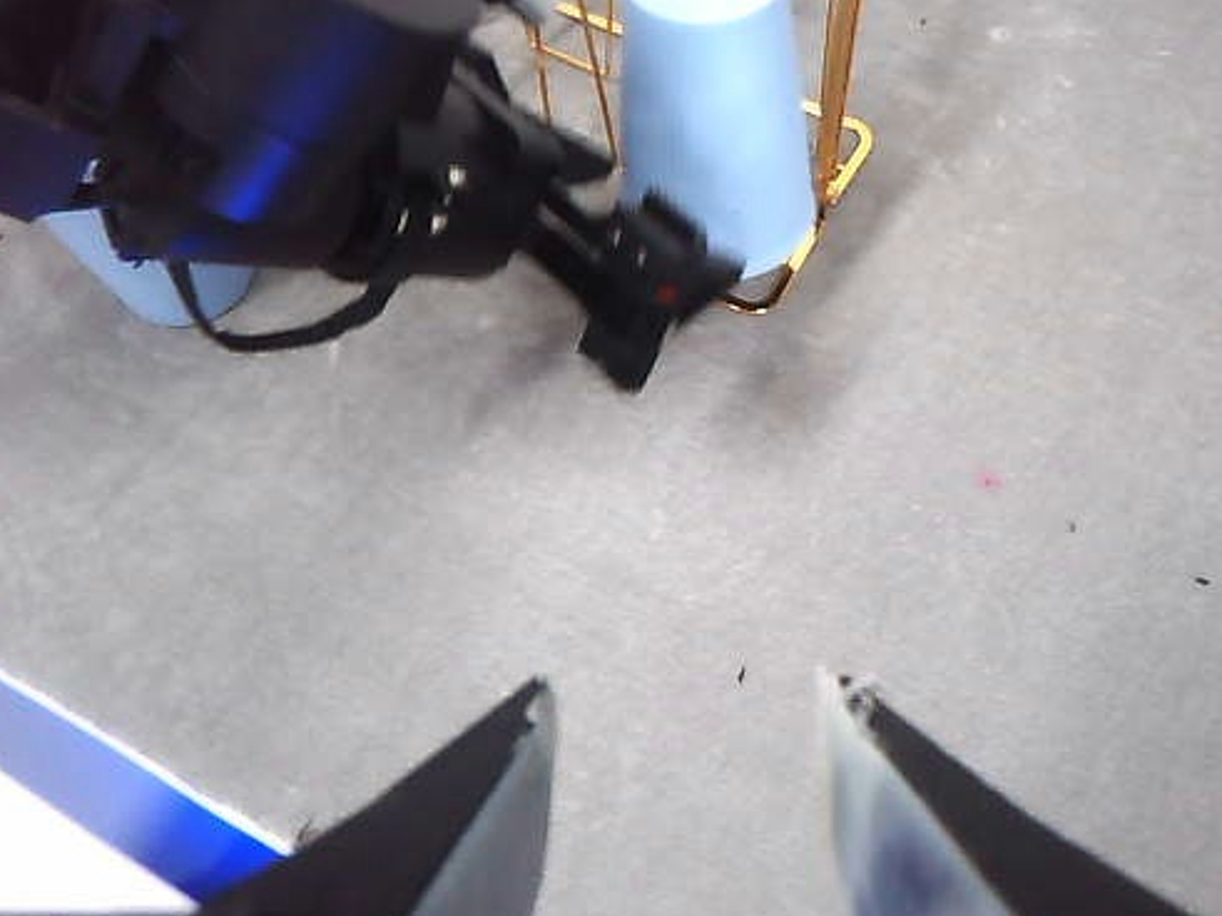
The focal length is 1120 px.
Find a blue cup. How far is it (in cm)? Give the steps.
Location: (713, 83)
Endpoints: (625, 102), (800, 102)
Size in pixels = 800 − 625 = 175 px
Actual size ≈ 6.4 cm
Distance from the camera = focal length × actual size / size in pixels = 1120 × 6.4 / 175 = 41.0 cm
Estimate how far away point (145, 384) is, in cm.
47.0
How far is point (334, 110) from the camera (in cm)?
26.3
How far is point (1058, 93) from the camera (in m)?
0.562
